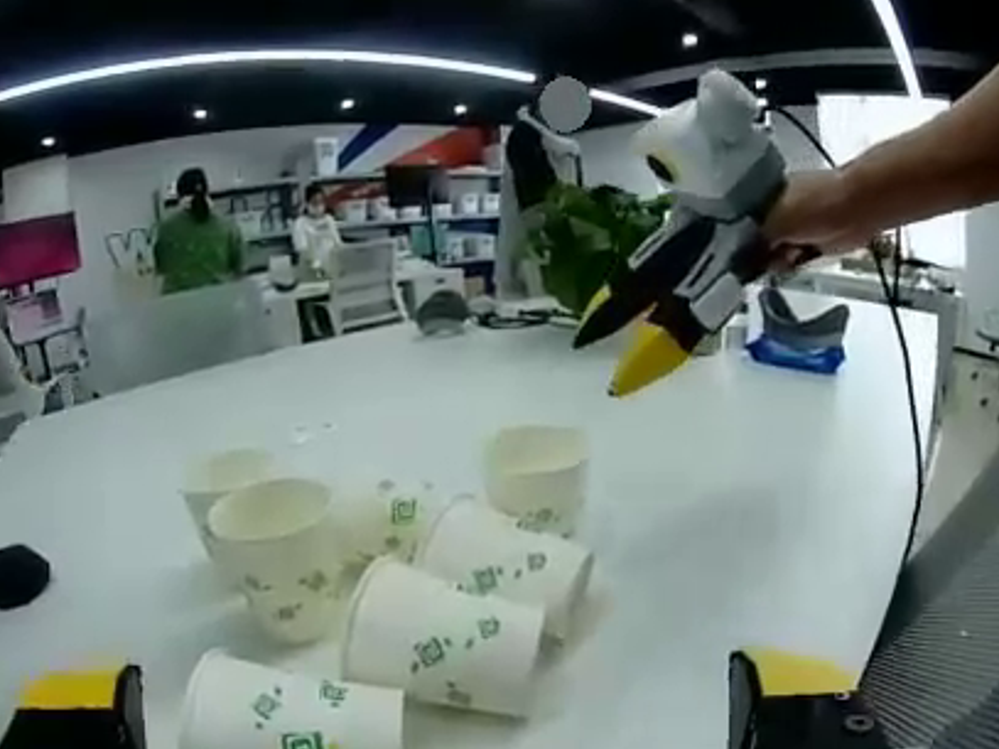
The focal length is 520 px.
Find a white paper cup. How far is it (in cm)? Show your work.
Pixel: (474, 546)
Edge pixels: (435, 527), (581, 598)
Size in pixels = √((581 - 435)² + (598 - 527)²) = 162 px
True size ≈ 8.9 cm
Distance = focal length · true size / size in pixels = 520 · 8.9 / 162 = 28.6 cm
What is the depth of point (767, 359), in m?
0.72
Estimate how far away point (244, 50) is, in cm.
297.9
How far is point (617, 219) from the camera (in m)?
0.79
